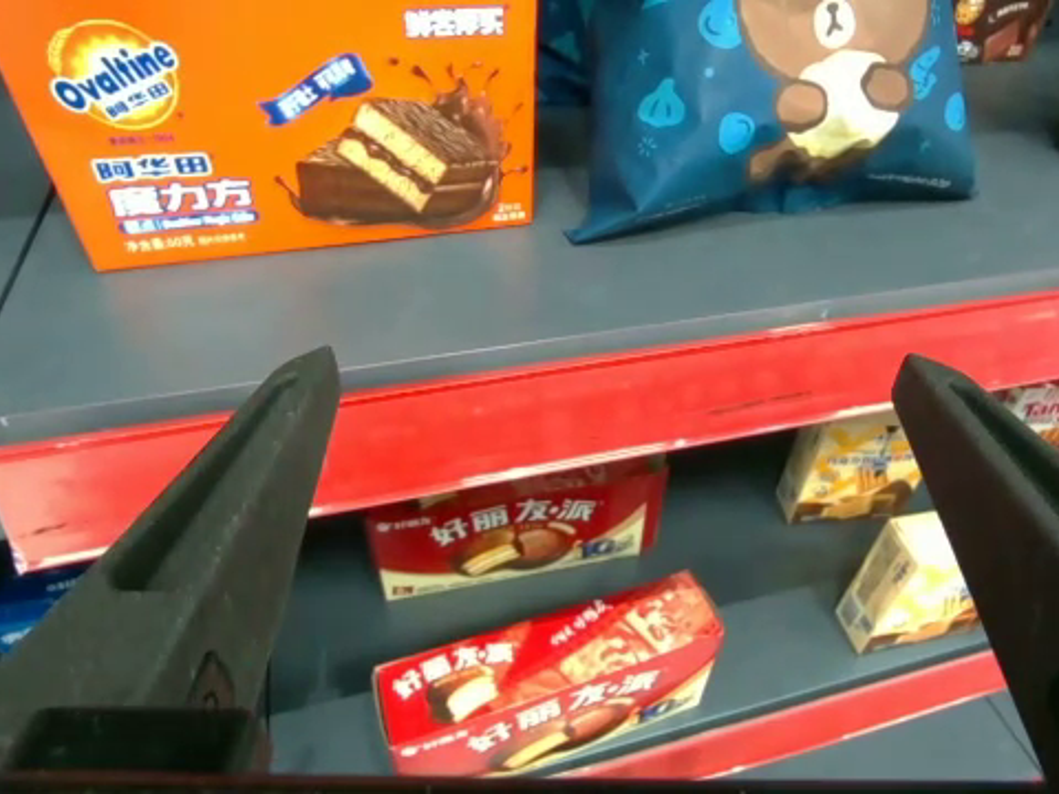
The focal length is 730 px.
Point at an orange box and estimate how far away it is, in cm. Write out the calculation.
Position in the image: (252, 129)
Opposite edges: (31, 135), (532, 135)
Apparent size = 532 - 31 = 501 px
Physical size ~ 17.5 cm
Depth = focal length * physical size / apparent size = 730 * 17.5 / 501 = 25.5 cm
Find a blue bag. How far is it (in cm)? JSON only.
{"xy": [782, 102], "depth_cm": 28.5}
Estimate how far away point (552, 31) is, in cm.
38.1
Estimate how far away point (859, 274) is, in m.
0.298
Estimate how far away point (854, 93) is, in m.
0.290
